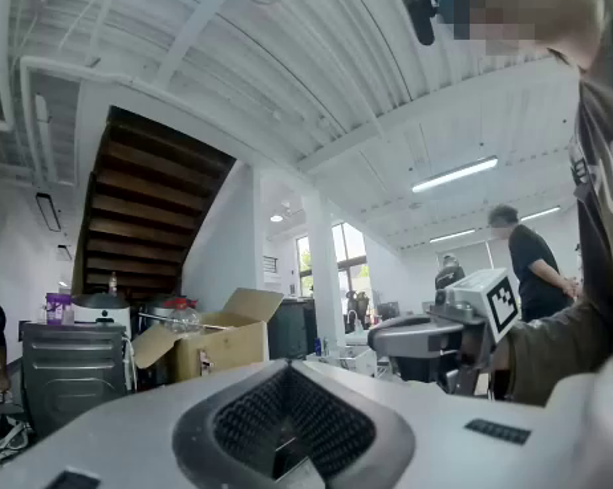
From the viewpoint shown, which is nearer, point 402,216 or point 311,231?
point 311,231

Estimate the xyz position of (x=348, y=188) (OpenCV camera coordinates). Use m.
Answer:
(0.641, -0.853, 3.034)

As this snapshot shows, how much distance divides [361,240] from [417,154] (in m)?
3.740

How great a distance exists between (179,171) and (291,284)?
137.23 inches

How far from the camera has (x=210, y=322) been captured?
139.9 centimetres

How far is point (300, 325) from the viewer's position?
2.013m

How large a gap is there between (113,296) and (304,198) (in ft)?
7.660

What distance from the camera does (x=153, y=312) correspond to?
4.892 feet

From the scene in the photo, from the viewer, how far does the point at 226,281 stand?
1.897m

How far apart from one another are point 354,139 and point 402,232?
3.780 metres

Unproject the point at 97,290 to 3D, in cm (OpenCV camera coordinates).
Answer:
(-263.6, 53.3, 171.0)

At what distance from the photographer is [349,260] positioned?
5.832 m

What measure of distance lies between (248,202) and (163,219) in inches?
39.72

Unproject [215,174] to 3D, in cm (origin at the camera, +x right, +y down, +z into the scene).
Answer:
(-98.1, -79.5, 202.6)

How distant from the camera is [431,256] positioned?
19.396 ft

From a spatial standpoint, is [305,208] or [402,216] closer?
[305,208]

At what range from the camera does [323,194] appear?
2602 mm

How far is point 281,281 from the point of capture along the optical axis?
453.6 cm

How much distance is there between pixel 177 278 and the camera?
2.532m

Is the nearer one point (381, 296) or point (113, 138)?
point (113, 138)

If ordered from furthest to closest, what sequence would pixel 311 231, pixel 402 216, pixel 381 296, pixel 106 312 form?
1. pixel 381 296
2. pixel 402 216
3. pixel 311 231
4. pixel 106 312

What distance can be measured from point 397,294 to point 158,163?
22.213 feet

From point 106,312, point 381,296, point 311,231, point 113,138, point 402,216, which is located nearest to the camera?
point 106,312
